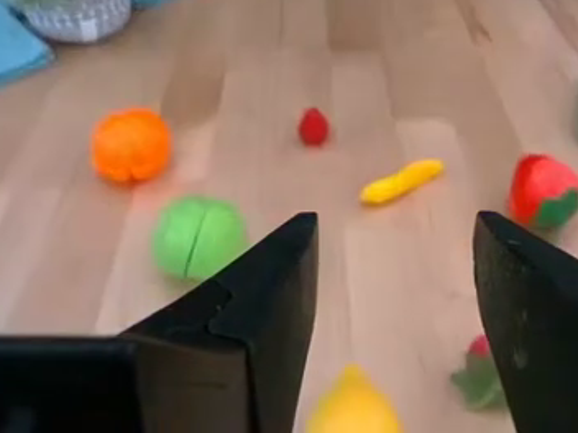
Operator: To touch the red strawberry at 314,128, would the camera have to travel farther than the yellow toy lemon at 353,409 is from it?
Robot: yes
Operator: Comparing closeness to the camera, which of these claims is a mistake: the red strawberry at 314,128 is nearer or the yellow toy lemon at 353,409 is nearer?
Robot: the red strawberry is nearer
